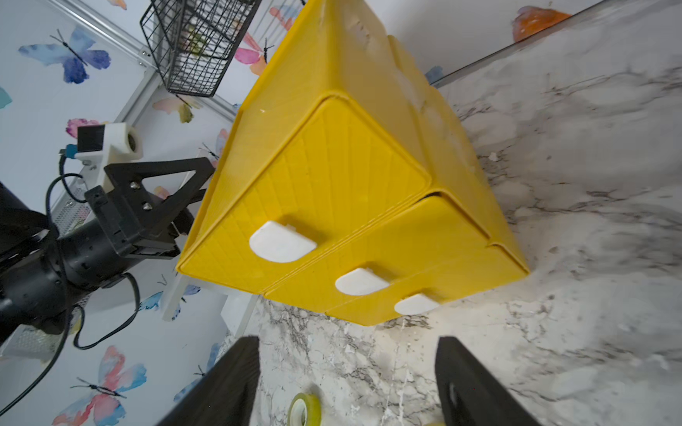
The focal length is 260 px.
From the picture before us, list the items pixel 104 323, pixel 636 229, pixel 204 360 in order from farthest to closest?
pixel 204 360, pixel 104 323, pixel 636 229

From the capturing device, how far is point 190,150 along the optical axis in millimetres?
684

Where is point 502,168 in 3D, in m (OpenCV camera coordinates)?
(0.171, -0.044, 0.276)

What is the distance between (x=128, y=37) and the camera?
0.582 m

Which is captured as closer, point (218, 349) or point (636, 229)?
point (636, 229)

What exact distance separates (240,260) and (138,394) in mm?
676

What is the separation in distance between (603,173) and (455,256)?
0.145 metres

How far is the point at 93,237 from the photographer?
0.728ft

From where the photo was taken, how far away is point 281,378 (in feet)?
1.366

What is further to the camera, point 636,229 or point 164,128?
point 164,128

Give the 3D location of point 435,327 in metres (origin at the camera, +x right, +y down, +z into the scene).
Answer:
(0.094, 0.107, 0.264)

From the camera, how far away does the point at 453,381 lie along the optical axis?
0.274 feet

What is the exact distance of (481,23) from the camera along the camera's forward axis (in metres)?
0.344

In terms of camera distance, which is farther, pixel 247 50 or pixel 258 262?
pixel 247 50

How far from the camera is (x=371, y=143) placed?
116 millimetres

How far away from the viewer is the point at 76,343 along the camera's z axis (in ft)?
1.736

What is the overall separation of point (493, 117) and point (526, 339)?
0.745 ft

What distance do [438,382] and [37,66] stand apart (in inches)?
33.95

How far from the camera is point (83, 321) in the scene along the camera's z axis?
0.563 meters

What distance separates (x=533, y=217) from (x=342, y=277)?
183 mm

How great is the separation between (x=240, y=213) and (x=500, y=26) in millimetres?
401

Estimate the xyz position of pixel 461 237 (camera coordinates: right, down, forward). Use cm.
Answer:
(7.7, 1.4, 16.7)

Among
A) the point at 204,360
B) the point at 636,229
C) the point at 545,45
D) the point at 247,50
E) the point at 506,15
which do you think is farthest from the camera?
the point at 204,360
